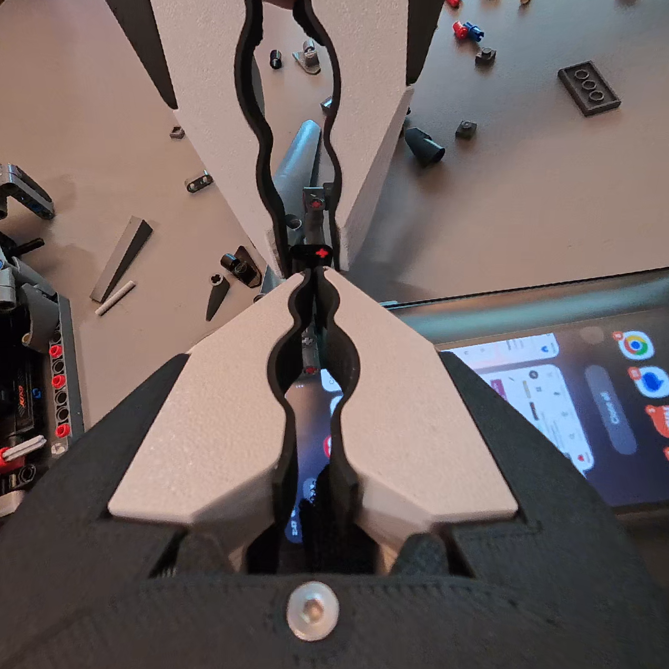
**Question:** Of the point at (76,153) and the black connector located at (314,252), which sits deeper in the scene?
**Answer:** the point at (76,153)

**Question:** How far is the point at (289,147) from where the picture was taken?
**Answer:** 23.2 cm

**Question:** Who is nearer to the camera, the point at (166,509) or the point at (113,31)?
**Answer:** the point at (166,509)

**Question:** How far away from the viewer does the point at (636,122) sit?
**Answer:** 20.3 cm

